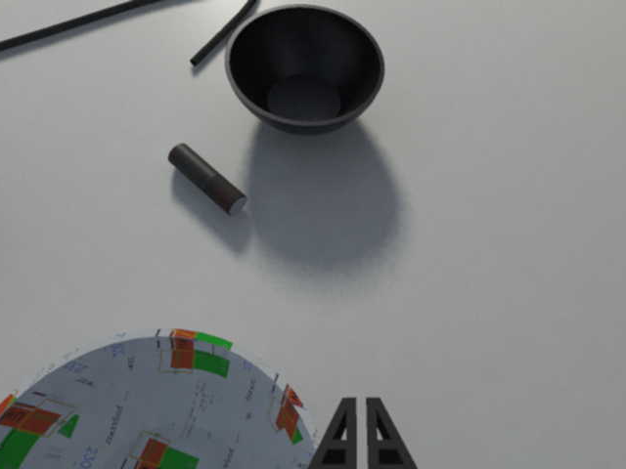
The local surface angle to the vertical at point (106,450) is 51 deg.
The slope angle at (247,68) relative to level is 58 deg.
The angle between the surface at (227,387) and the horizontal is 49 deg.
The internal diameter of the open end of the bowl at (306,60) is 3.4in.
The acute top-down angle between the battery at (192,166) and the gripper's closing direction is 41 deg.
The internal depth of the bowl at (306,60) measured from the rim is 1.4in.
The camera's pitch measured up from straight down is 24 deg.
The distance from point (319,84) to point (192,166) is 4.0in.
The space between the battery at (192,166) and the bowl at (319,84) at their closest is 1.5in.
